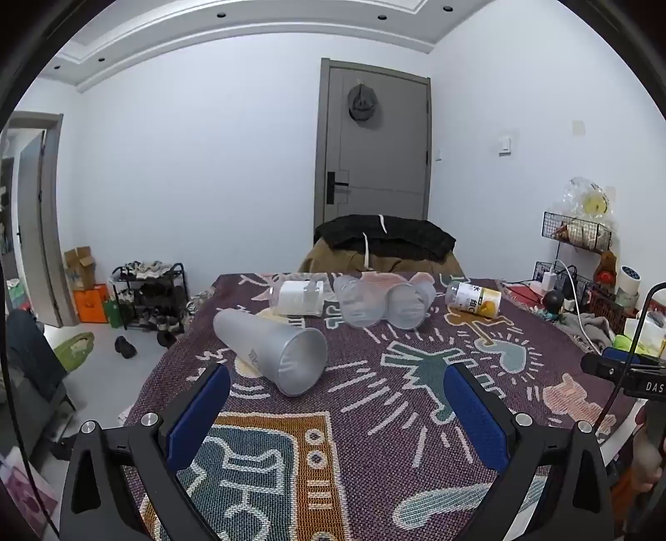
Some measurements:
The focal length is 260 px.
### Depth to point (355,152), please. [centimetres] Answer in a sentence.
Point (355,152) is at a depth of 164.5 centimeters.

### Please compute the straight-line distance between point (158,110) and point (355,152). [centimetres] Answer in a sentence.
Taking depth into account, point (158,110) and point (355,152) are 159.5 centimeters apart.

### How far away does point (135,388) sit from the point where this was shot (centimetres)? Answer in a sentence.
Point (135,388) appears at a camera distance of 108.9 centimeters.

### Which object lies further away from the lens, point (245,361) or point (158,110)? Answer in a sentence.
For point (245,361) versus point (158,110), the deeper object is point (158,110).

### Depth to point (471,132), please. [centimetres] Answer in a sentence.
From where the picture was taken, point (471,132) is about 118.9 centimeters away.

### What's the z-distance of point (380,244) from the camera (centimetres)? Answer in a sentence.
Relative to the camera, point (380,244) sits at a depth of 86.5 centimeters.

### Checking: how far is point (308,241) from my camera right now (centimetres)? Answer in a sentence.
The range from the camera to point (308,241) is 184.9 centimeters.

